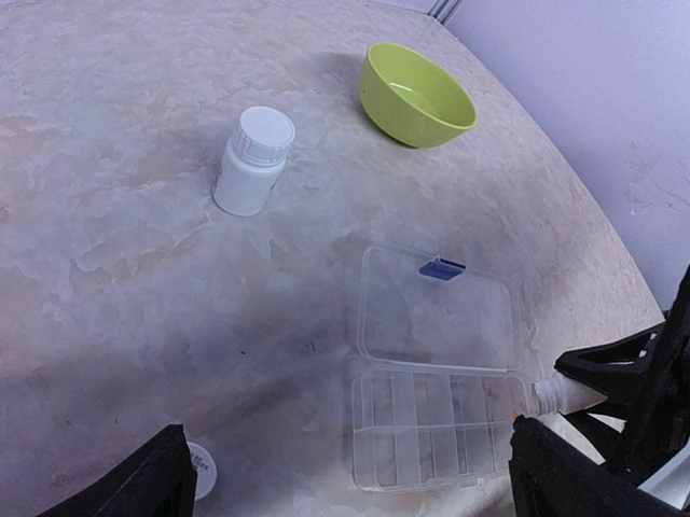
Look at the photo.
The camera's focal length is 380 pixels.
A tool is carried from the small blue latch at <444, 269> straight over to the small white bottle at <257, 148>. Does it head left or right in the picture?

left

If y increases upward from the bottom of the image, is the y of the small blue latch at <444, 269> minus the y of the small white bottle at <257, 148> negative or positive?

negative

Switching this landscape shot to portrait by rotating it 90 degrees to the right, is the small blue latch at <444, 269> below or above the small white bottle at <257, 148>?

below

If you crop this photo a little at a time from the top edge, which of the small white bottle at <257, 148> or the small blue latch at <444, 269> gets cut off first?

the small white bottle

